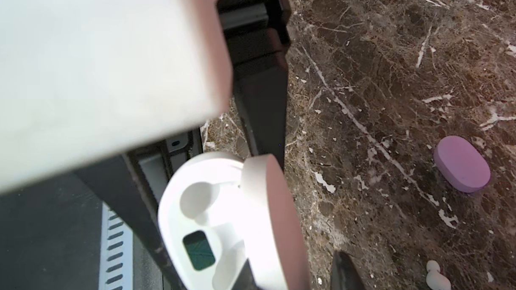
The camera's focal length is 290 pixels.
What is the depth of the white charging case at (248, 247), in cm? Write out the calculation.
True size ≈ 4.7 cm
Opposite edges: (174, 266), (302, 234)
Apparent size = √((302 − 174)² + (266 − 234)²) = 132 px
Distance = focal length × true size ÷ apparent size = 290 × 4.7 ÷ 132 = 10.3 cm
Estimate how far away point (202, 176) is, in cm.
9.9
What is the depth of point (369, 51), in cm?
44.1
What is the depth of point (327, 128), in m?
0.38
